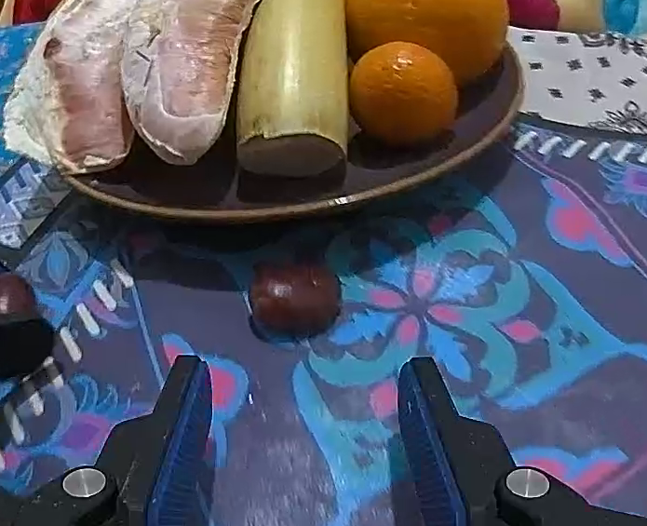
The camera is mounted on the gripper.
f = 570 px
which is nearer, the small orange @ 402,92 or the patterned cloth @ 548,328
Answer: The patterned cloth
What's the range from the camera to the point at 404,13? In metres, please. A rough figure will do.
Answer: 0.19 metres
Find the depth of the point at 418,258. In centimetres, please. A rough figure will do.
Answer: 17 centimetres
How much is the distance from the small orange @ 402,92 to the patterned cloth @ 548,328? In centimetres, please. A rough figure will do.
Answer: 9 centimetres
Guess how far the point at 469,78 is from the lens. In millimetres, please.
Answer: 204 millimetres
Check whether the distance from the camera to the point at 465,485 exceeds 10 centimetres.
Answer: No
